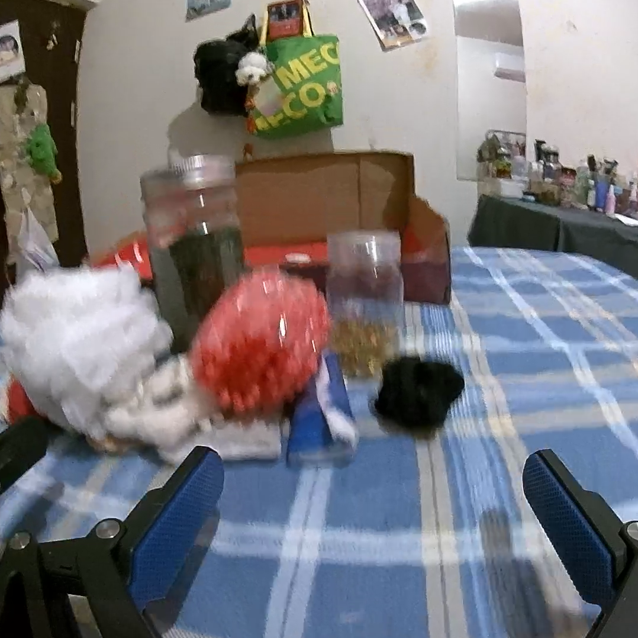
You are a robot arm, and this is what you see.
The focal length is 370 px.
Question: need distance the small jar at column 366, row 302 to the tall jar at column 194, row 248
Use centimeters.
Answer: 9.6 centimeters

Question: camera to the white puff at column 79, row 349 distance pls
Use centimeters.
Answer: 12.2 centimeters

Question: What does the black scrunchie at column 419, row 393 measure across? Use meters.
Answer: 0.036 meters

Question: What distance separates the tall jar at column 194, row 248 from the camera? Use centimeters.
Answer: 16.9 centimeters

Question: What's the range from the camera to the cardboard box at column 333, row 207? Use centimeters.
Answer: 50.8 centimeters

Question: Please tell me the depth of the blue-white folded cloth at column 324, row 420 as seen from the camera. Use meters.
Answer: 0.154 meters

